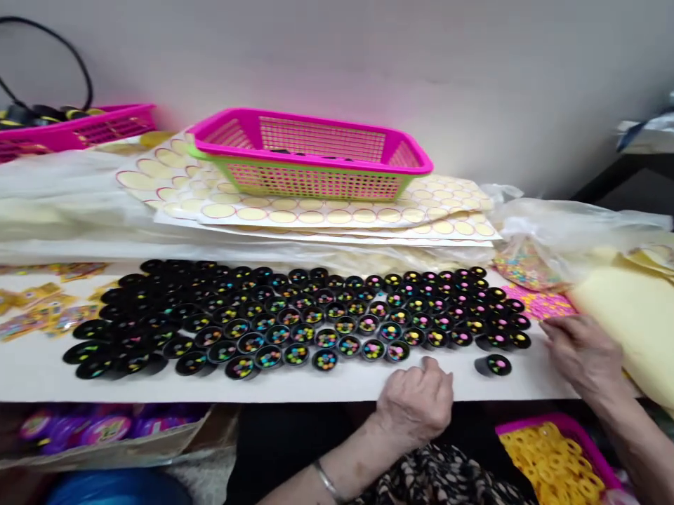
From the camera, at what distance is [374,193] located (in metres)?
0.38

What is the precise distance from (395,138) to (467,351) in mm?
535

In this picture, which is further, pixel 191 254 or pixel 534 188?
pixel 534 188

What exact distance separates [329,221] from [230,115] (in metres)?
0.31

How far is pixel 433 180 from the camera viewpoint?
0.47m

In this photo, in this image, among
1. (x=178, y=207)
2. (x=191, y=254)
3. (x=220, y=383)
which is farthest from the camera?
(x=191, y=254)

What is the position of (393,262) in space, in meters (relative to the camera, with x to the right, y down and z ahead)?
(0.104, 0.023, 0.398)

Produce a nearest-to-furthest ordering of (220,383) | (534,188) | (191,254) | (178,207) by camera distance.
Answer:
(220,383) → (178,207) → (191,254) → (534,188)

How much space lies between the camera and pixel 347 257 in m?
0.39

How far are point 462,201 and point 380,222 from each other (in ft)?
0.61

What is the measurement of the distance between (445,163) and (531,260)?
428 mm

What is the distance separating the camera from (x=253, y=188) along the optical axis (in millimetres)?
381

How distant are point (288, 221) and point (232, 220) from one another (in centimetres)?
7.6

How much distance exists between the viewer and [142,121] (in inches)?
18.89

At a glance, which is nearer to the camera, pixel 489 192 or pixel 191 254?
pixel 191 254

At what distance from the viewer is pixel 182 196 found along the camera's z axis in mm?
366

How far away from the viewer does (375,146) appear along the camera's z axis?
485 mm

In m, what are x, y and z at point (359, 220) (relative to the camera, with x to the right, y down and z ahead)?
(0.039, -0.072, 0.373)

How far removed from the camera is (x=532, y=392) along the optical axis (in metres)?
0.26

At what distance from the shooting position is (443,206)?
388 mm

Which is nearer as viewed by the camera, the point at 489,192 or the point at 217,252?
the point at 217,252

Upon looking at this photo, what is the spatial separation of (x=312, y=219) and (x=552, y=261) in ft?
1.38

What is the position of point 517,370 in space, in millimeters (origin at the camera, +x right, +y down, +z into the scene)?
(259, 225, 290)
